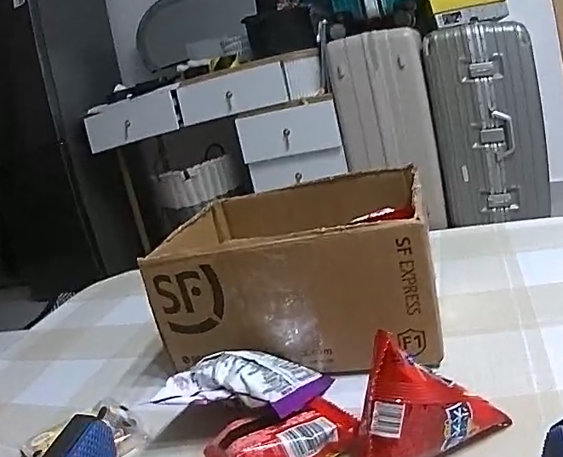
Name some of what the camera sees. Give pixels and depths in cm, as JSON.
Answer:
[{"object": "red triangular bag", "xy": [416, 425], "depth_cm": 24.8}, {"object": "flat red packet", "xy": [280, 446], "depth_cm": 27.5}, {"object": "silver-purple bag", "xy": [250, 378], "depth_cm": 30.7}, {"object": "open cardboard box", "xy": [297, 288], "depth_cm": 36.1}]

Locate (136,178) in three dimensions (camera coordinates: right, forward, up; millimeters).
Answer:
(-653, 2299, 233)

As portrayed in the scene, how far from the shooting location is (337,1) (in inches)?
69.47

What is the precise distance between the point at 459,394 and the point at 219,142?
6.391ft

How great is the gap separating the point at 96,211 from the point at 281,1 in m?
1.231

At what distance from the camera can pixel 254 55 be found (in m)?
1.942

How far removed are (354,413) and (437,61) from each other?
156.4 cm

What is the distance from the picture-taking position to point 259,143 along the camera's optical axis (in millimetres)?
1952

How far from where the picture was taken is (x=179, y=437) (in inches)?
13.71

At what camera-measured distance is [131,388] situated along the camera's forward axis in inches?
17.10

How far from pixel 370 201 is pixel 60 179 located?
2063mm

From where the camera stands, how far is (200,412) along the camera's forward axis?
1.224 feet

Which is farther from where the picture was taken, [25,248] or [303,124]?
[25,248]

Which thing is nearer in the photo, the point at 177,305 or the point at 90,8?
the point at 177,305

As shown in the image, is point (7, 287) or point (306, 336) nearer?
point (306, 336)

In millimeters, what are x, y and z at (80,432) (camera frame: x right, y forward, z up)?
(-42, 95, -40)

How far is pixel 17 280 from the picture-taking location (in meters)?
2.674

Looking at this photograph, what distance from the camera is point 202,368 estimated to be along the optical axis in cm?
32.9
